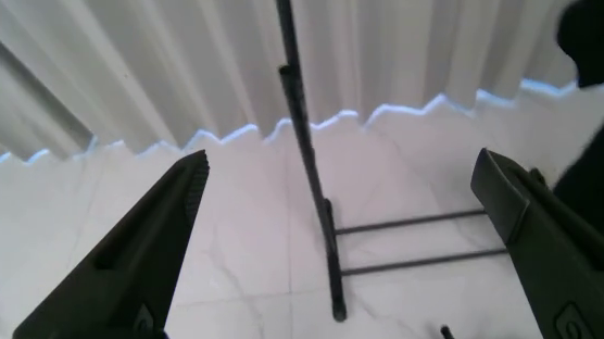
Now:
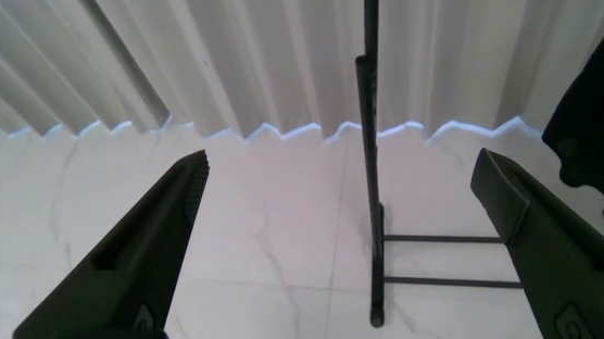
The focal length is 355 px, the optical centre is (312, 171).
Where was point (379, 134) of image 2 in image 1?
[316, 129]
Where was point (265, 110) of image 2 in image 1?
[198, 116]
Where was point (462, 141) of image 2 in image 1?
[396, 124]
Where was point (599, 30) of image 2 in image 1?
[503, 9]
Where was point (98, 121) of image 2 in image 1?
[7, 153]
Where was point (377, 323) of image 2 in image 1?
[340, 317]
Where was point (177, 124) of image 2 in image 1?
[104, 144]
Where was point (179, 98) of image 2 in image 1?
[100, 117]
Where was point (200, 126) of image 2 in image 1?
[130, 143]
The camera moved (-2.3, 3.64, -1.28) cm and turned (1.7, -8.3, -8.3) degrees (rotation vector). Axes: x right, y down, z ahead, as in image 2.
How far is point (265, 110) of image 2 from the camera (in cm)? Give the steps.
In image 1: (198, 116)
Lens distortion: small
With the camera's turn undone = (198, 116) rotated by (-1.7, 8.3, 8.3) degrees = (261, 117)
Shift in y = 117 - 110 = 7 px, too small to triangulate
Estimated depth ~ 148.9 cm
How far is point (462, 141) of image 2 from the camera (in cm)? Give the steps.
In image 1: (396, 124)
Lens distortion: small
With the camera's turn undone = (396, 124) rotated by (-1.7, 8.3, 8.3) degrees = (458, 150)
Shift in y = 150 - 141 = 9 px, too small to triangulate
Estimated depth ~ 134.2 cm
